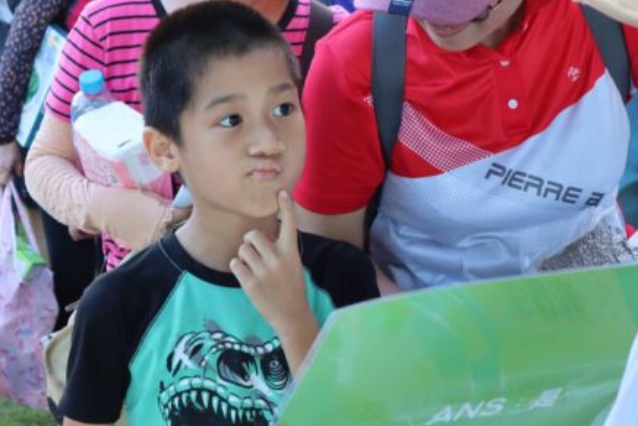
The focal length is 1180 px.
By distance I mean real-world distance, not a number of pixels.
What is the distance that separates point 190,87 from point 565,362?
2.58 ft

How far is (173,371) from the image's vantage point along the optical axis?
1.61 metres

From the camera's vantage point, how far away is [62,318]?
12.2 ft

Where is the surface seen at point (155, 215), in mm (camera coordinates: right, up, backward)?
(-258, -5, -1911)

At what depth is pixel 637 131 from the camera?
7.73 ft

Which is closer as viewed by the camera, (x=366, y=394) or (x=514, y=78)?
(x=366, y=394)

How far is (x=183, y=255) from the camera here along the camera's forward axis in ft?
5.50

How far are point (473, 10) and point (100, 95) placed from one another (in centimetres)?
84

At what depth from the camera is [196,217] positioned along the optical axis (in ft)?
5.66

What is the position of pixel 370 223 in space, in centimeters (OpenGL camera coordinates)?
(8, -2, -185)

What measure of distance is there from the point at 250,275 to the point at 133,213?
41cm

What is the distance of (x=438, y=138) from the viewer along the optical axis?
1711mm

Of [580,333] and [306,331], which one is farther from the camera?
[306,331]

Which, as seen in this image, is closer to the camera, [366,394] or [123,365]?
[366,394]

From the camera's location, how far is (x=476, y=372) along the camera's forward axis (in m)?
1.10

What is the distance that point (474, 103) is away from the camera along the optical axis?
5.56ft

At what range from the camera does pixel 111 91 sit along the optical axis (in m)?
2.22

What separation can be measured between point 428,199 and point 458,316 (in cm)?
70

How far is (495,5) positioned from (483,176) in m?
0.25

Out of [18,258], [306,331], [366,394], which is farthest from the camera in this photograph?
[18,258]

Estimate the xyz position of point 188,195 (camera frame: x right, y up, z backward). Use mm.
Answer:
(-197, 26, -1816)

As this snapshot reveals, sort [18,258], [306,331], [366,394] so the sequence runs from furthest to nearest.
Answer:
[18,258] > [306,331] > [366,394]

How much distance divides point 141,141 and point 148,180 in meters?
0.07
